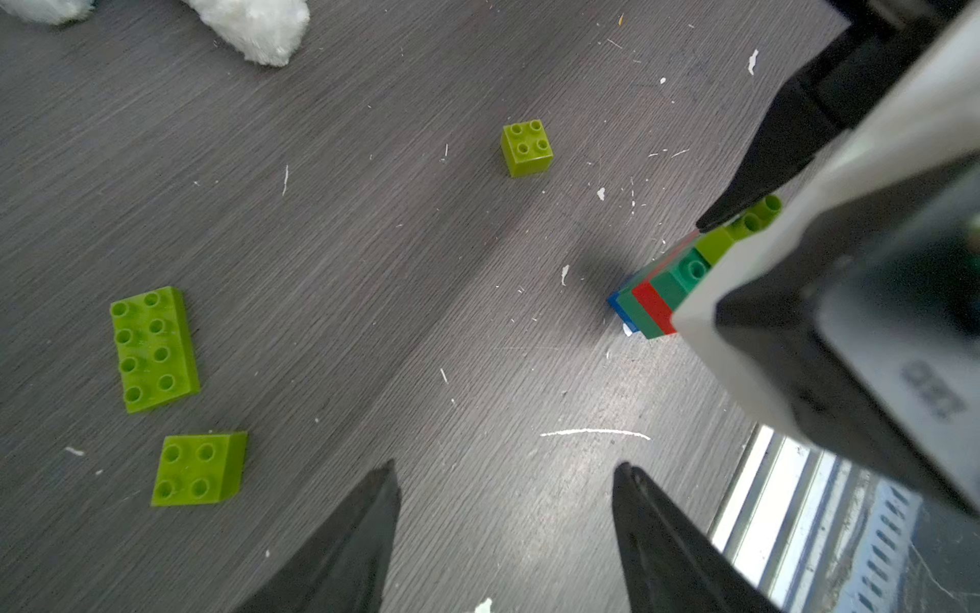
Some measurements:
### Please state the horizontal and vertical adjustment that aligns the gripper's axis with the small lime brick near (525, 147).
right by 2.0 cm, up by 6.5 cm

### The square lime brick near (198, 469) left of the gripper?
yes

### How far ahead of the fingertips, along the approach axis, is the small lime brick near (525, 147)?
21.1 cm

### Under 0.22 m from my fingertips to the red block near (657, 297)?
yes

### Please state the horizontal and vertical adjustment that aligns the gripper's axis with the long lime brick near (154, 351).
left by 19.7 cm, down by 2.7 cm

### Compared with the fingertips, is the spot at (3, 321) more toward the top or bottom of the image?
top

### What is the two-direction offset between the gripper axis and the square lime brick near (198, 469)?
left by 15.8 cm, down by 7.0 cm

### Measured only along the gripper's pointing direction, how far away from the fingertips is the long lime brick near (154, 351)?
9.8 cm

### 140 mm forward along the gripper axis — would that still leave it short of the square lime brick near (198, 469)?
no

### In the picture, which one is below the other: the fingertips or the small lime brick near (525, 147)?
the fingertips

